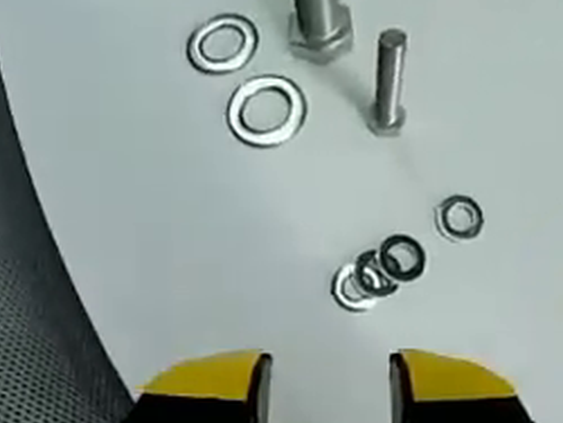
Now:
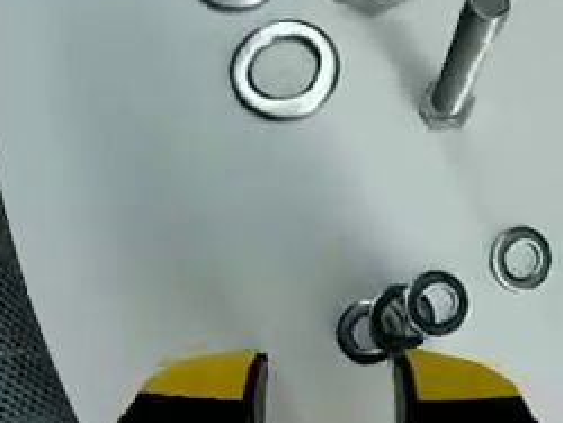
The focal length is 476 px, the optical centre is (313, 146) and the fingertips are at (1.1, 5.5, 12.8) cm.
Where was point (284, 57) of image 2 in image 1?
[265, 102]
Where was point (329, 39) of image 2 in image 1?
[296, 85]
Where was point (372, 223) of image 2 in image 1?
[345, 213]
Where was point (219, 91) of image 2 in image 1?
[219, 132]
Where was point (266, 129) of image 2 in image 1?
[258, 155]
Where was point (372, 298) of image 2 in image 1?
[352, 262]
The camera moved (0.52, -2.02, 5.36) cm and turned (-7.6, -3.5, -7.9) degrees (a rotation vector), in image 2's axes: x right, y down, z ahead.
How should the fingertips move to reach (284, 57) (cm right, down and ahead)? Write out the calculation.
Match in image 1: (265, 102)
Lens distortion: small
Without the rotation = (265, 102) rotated by (7.6, 3.5, 7.9) degrees = (304, 33)
Parallax in y = 33 - 57 = -24 px
Pixels from centre = 33 - 146 = -113 px
Depth = (focal length · move down - pixels from centre · move ahead) / parallax = (476 · (-2.02) - (-113) · 5.36) / (-24) = (-961.52 - (-605.68)) / (-24) = -355.84 / (-24) = 14.8 cm
Right of the camera = (x - centre x) · depth / focal length = (284 - 313) · 14.8 / 476 = -0.9 cm
Down from the camera = (y - centre y) · depth / focal length = (57 - 146) · 14.8 / 476 = -2.8 cm
From the fingertips = (right, down, depth) - fingertips = (-0.9, -2.8, 14.8) - (1.1, 5.5, 12.8) = (-2.0, -8.3, 2.0) cm
Between the fingers? no
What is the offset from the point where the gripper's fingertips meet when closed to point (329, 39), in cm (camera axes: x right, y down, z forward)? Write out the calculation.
Match in image 1: (296, 85)
Lens distortion: small
Without the rotation = (296, 85) rotated by (7.6, 3.5, 7.9) degrees = (338, 20)
Parallax in y = 20 - 39 = -19 px
Pixels from centre = 20 - 146 = -126 px
Depth = (focal length · move down - pixels from centre · move ahead) / parallax = (476 · (-2.02) - (-126) · 5.36) / (-19) = (-961.52 - (-675.36)) / (-19) = -286.16 / (-19) = 15.1 cm
Right of the camera = (x - centre x) · depth / focal length = (329 - 313) · 15.1 / 476 = 0.5 cm
Down from the camera = (y - centre y) · depth / focal length = (39 - 146) · 15.1 / 476 = -3.4 cm
From the fingertips = (right, down, depth) - fingertips = (0.5, -3.4, 15.1) - (1.1, 5.5, 12.8) = (-0.6, -8.9, 2.3) cm
Between the fingers? no
